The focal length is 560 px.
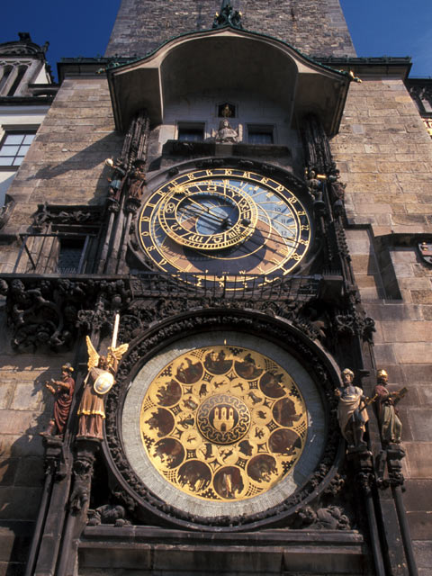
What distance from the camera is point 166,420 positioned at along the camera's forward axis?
7363 millimetres

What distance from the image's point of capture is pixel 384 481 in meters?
6.30

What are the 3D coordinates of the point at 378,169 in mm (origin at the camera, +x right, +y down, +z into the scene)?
(3325, -2422, 11398)

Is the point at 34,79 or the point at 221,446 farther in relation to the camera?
the point at 34,79

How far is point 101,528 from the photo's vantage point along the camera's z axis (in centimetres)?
618

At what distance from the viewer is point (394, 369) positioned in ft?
26.1

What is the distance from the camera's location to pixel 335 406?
7.18 m

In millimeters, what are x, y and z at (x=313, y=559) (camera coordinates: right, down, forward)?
(1063, 2954, 6062)

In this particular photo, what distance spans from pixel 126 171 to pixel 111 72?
2.64 metres

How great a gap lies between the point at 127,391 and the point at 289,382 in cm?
222

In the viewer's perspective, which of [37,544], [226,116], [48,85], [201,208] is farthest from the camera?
[48,85]

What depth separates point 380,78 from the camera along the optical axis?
14008mm

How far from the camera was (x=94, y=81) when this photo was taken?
552 inches

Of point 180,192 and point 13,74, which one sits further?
point 13,74

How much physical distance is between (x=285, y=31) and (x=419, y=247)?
1016 centimetres

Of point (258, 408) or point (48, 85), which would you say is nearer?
point (258, 408)

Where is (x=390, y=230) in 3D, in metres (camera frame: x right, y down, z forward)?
(3.15, -1.03, 10.09)

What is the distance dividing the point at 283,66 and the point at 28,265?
7.08 metres

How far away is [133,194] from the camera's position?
999 centimetres

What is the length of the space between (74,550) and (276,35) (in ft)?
49.5

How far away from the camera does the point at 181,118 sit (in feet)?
41.3

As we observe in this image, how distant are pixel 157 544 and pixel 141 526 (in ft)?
0.99

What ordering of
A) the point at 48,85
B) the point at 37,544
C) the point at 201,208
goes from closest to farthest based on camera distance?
the point at 37,544
the point at 201,208
the point at 48,85
